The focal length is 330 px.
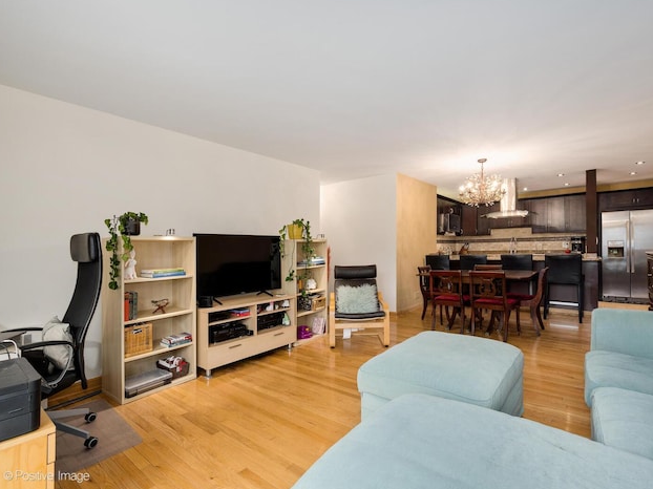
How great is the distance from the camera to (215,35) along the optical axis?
2002 mm

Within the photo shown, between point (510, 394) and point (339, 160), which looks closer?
point (510, 394)

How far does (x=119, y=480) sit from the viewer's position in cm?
175

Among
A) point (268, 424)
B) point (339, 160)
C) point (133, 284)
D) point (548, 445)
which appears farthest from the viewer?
point (339, 160)

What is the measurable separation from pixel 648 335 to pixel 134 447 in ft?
11.1

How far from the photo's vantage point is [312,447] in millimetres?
2004

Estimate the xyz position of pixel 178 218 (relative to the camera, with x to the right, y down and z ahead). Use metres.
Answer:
(-1.63, -0.28, 3.61)

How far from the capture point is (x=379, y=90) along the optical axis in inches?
108

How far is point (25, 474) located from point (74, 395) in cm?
192

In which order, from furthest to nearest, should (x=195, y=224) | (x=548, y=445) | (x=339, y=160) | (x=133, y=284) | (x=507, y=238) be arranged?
(x=507, y=238) > (x=339, y=160) > (x=195, y=224) > (x=133, y=284) > (x=548, y=445)

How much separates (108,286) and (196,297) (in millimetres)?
744

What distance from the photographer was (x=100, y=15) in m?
1.81

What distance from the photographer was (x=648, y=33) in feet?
6.58

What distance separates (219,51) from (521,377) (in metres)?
2.97

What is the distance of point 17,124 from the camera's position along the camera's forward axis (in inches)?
103

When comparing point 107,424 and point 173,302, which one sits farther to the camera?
point 173,302

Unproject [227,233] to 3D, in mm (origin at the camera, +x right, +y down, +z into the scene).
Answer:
(-1247, -138, 4113)

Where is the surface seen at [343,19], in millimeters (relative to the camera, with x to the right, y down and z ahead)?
(98, -1287, 1871)

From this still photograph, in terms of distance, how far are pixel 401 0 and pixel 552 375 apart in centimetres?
330

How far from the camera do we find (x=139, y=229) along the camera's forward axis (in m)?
2.77

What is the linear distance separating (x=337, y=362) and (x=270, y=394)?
92cm

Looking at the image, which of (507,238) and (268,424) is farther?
(507,238)

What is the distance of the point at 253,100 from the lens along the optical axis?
2.89 m
